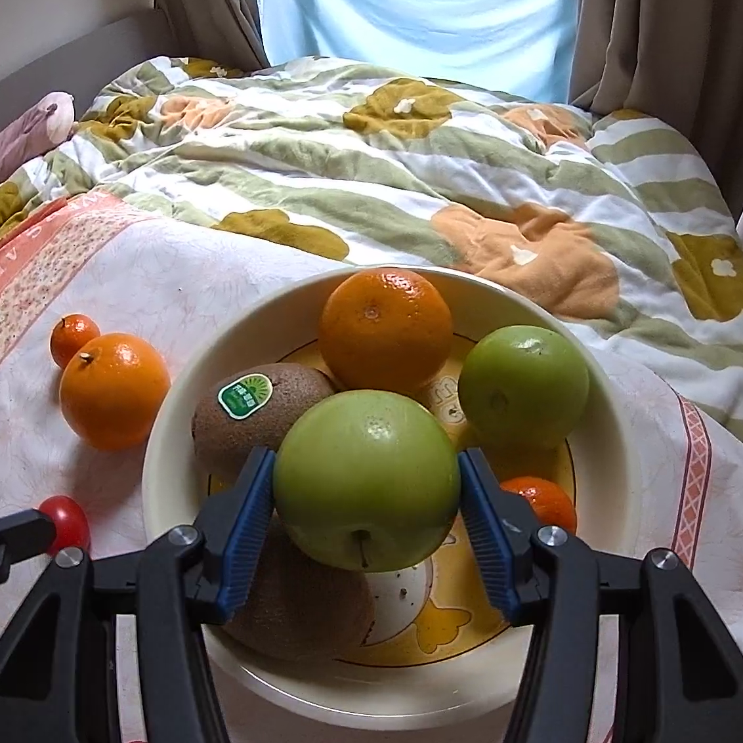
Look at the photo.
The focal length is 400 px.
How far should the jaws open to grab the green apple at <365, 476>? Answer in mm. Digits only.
49
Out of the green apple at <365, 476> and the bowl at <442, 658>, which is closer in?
green apple
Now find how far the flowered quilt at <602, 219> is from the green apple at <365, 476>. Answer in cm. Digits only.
59.9
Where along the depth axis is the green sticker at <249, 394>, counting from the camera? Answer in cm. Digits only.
14.8
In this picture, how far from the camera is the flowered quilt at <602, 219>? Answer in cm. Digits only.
51.0
